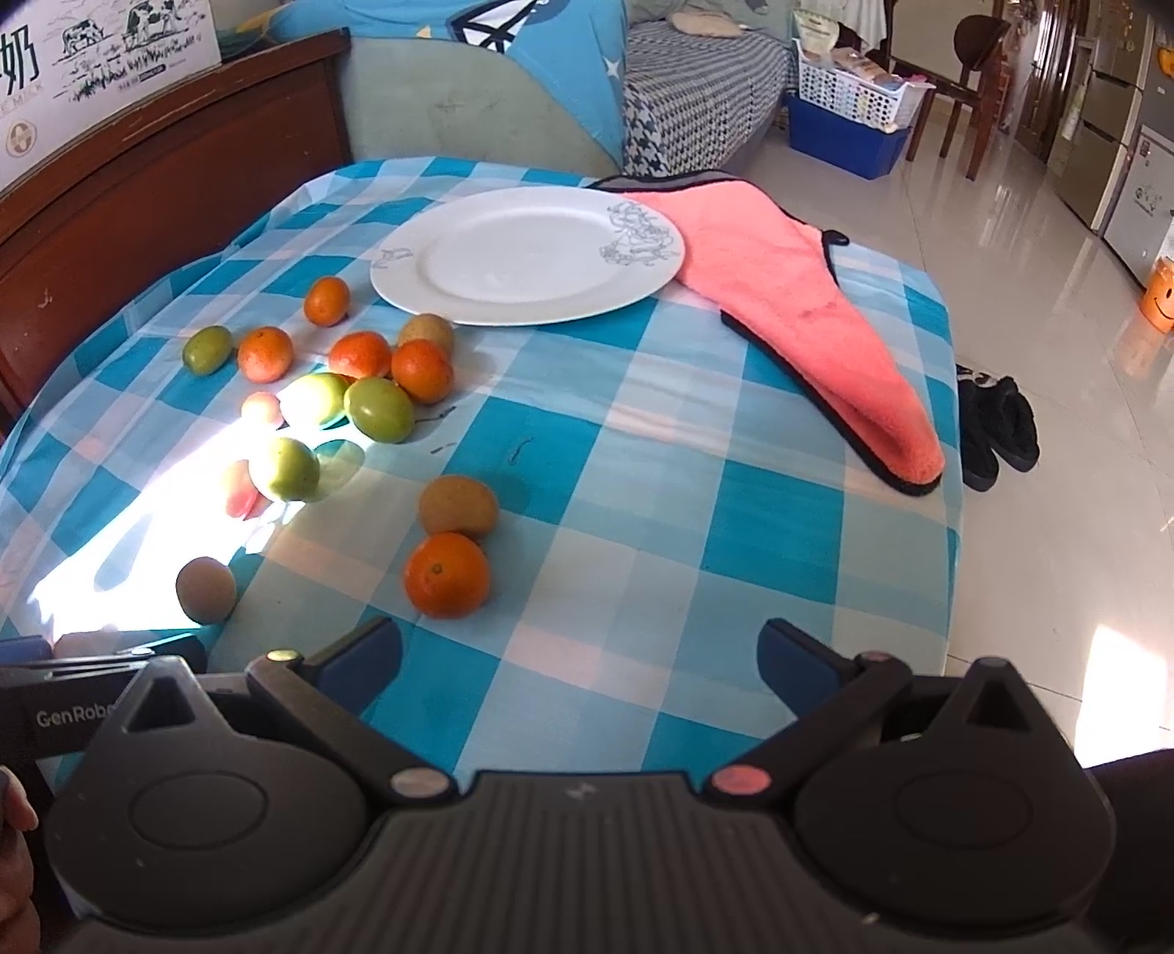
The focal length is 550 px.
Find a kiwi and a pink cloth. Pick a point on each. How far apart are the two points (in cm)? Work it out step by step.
Kiwi: at (459, 505), depth ≈ 18.4 cm
Pink cloth: at (800, 309), depth ≈ 25.7 cm
Gap across the image ≈ 18.5 cm
Depth gap = 25.7 - 18.4 = 7.3 cm
Total distance = sqrt(gap across the image^2 + depth gap^2) = sqrt(18.5^2 + 7.3^2) = 19.9 cm
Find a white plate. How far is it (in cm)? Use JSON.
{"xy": [529, 254], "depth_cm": 32.2}
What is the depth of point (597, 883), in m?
0.04
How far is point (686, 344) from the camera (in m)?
0.27
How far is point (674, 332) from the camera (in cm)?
27.6
